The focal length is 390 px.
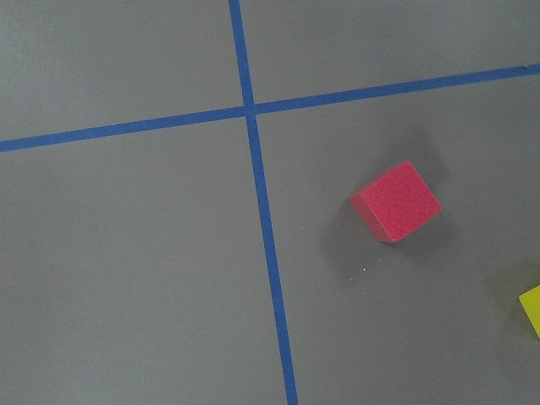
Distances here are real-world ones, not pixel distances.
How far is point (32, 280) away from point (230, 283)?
18.5 cm

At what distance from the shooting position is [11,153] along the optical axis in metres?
0.368

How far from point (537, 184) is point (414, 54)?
17.0 centimetres

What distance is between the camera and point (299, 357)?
1.195 feet

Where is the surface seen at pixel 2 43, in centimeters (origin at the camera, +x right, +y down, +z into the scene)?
(-25.6, -15.3, 37.1)

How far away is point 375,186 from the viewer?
31.8cm

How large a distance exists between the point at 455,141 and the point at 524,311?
0.568 ft

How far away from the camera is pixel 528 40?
1.223 feet

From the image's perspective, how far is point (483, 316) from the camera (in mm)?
367

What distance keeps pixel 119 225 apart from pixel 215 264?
0.097 m

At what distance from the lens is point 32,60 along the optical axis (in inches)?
14.59

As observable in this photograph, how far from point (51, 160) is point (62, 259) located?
0.093 m

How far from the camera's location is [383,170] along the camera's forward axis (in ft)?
1.211

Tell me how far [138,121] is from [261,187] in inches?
5.15

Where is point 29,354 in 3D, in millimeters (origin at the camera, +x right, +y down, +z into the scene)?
(-223, 140, 363)

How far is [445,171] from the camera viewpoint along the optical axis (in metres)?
0.370

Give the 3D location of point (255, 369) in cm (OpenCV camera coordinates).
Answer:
(-1.4, 15.4, 36.3)

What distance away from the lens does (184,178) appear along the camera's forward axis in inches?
14.47
